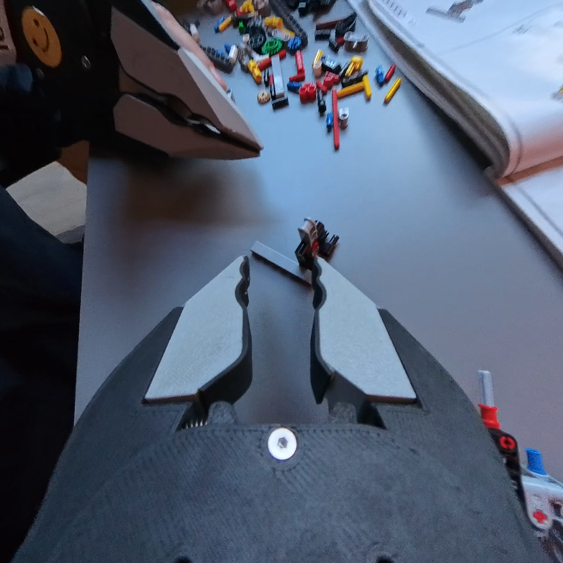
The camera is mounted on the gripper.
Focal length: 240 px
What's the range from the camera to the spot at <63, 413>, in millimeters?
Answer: 220 mm.
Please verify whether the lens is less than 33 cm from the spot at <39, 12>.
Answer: Yes.
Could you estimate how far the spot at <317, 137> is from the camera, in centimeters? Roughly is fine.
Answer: 20 cm.
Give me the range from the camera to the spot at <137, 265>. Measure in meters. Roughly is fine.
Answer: 0.20 m.
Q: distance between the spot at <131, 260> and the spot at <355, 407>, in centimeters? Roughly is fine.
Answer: 21 cm.
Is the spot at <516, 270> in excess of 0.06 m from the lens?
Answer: Yes.
